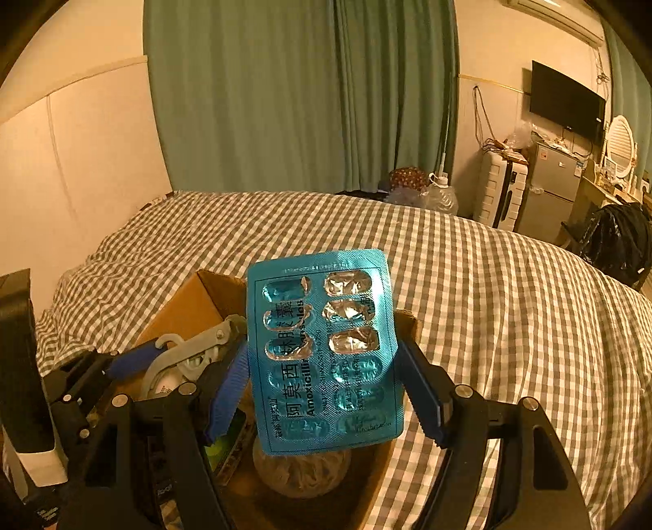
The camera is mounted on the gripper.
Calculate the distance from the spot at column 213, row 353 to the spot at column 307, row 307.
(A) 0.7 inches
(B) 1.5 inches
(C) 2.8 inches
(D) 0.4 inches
C

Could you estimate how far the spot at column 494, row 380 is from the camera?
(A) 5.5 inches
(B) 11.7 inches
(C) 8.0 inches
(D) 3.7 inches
C

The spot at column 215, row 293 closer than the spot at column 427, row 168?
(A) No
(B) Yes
B

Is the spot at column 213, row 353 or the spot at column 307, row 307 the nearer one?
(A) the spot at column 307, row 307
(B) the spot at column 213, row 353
A

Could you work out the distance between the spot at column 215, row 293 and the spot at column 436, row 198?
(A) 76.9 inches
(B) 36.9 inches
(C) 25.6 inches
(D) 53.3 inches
D

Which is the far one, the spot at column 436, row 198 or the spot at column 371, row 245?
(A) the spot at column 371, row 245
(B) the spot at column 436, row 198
B

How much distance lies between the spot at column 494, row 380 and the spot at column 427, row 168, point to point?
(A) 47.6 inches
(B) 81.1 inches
B

